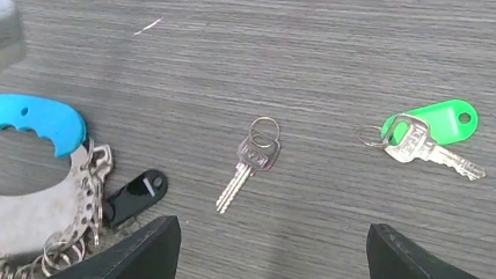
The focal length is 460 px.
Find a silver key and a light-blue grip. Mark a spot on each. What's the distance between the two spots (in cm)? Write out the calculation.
Silver key: at (417, 144), depth: about 23.6 cm
Light-blue grip: at (51, 118), depth: about 30.9 cm
Difference in the image plane: about 22.9 cm
Depth difference = 30.9 - 23.6 = 7.3 cm
Total distance = sqrt(difference in the image plane^2 + depth difference^2) = sqrt(22.9^2 + 7.3^2) = 24.0 cm
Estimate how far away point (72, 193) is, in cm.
29.2
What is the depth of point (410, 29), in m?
0.258
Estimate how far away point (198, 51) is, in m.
0.297
